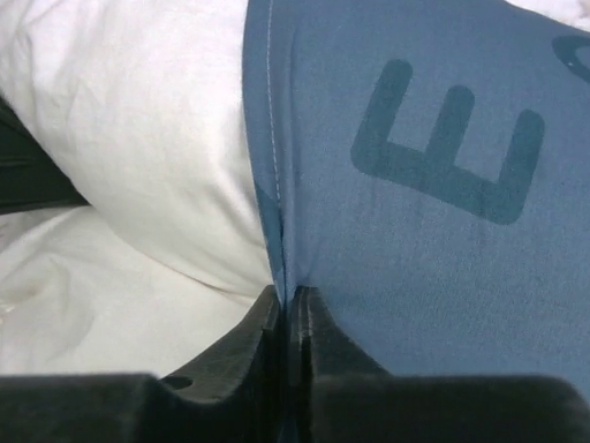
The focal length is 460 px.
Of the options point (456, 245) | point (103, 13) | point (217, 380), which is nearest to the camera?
point (217, 380)

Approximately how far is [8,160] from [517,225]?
0.221m

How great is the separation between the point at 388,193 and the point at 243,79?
0.224ft

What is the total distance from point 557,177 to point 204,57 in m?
0.137

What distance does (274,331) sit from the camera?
0.361 ft

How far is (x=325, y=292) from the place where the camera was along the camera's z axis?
0.146 meters

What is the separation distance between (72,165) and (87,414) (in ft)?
0.634

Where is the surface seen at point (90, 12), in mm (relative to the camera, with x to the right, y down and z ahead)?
(-85, -87, 193)

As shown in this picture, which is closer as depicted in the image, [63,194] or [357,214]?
[357,214]

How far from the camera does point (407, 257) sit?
0.148 meters

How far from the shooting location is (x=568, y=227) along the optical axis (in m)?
0.152

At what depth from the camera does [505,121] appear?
16.3 cm

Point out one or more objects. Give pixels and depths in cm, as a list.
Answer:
- pillow (137, 110): 17.7 cm
- pillowcase (459, 189): 15.4 cm

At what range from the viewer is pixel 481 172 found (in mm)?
156

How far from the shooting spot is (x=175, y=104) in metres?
0.172

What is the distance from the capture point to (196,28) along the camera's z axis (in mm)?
181

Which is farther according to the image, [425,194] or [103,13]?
[103,13]

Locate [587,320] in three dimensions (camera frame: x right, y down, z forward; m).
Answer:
(0.097, 0.033, 0.145)
